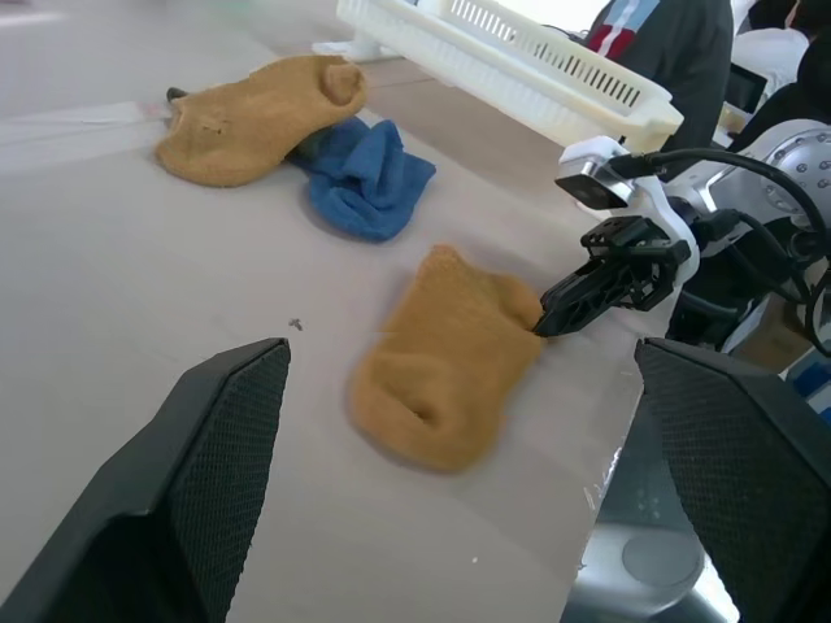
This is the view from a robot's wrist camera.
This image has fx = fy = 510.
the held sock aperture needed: 8.1 cm
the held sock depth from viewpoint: 27.4 cm
